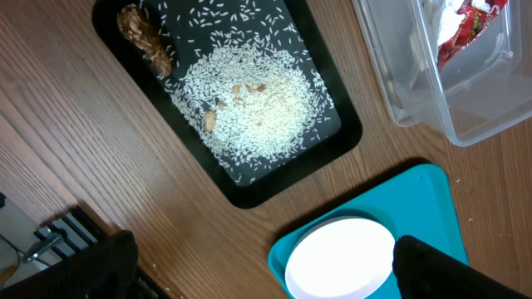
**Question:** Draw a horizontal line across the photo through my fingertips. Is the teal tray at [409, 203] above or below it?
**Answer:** above

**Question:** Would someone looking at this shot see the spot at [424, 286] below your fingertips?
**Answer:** yes

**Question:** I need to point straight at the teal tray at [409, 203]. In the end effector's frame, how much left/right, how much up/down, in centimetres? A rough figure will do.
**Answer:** 23 centimetres right, 20 centimetres down

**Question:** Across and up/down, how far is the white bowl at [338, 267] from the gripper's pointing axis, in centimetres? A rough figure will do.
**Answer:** 12 centimetres right, 30 centimetres down

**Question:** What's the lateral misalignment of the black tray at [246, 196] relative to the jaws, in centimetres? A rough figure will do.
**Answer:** 3 centimetres left

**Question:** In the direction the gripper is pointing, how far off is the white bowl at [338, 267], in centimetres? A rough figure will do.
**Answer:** around 25 centimetres

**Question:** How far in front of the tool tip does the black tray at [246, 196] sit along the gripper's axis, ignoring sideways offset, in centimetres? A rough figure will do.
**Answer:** around 23 centimetres

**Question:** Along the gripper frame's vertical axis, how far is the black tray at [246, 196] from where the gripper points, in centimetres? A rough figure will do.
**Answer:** 14 centimetres down

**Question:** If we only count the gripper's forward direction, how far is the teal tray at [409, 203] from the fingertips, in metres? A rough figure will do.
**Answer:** around 0.28 metres

